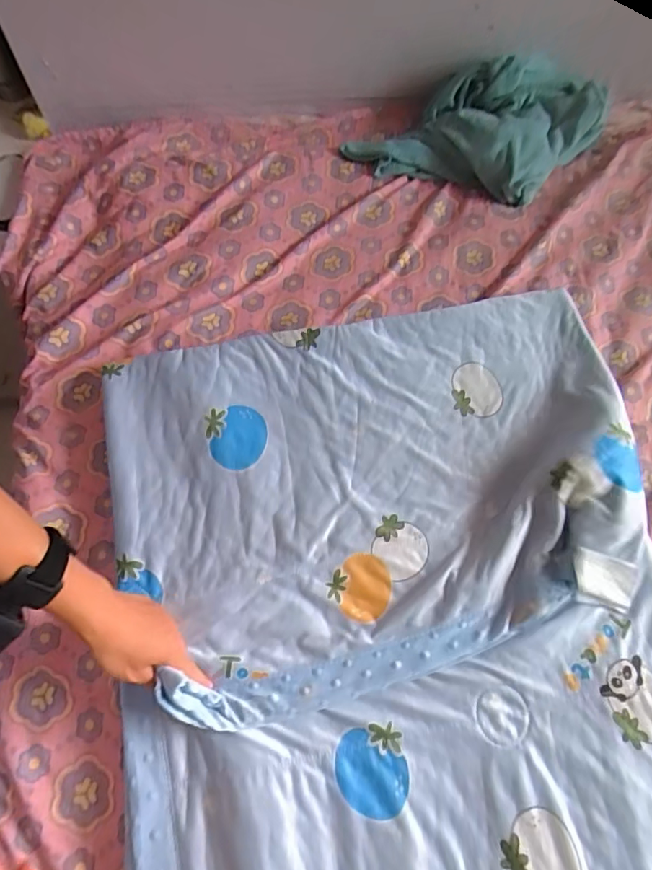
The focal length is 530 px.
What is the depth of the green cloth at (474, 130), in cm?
72.2
